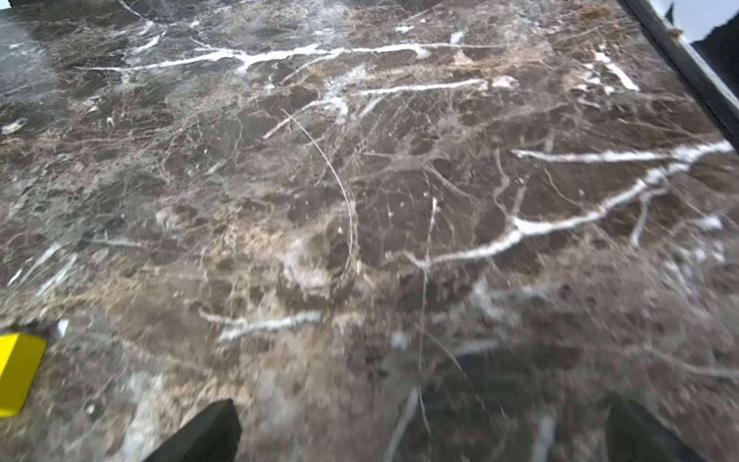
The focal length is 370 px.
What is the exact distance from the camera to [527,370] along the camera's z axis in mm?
150

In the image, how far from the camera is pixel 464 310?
0.17 metres

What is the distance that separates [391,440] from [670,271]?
0.469ft

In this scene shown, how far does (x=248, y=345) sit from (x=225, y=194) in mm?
88

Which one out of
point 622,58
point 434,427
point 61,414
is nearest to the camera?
point 434,427

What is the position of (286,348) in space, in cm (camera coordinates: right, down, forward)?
(-3.6, 4.9, 17.7)

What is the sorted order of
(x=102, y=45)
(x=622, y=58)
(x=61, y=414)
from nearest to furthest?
(x=61, y=414) < (x=622, y=58) < (x=102, y=45)

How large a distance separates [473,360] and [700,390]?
89 millimetres

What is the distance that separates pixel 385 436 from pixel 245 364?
7.0 centimetres

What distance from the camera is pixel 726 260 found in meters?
0.15

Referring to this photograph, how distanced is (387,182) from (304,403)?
11.0cm

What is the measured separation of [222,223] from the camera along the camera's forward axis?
0.22m

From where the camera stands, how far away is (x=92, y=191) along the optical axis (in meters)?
0.25

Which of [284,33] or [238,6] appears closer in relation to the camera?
[284,33]

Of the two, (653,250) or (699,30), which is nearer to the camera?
(653,250)

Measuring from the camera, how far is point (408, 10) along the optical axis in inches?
11.17

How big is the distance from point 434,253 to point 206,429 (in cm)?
12.0

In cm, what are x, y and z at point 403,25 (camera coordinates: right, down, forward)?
(2.7, -14.9, 27.6)

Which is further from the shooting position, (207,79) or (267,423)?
(207,79)

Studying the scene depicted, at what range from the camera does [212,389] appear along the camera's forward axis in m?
0.17

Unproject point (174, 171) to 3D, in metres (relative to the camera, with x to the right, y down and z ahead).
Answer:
(-0.119, -0.036, 0.244)

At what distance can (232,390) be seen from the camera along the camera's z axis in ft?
0.57

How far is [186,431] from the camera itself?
0.09 meters
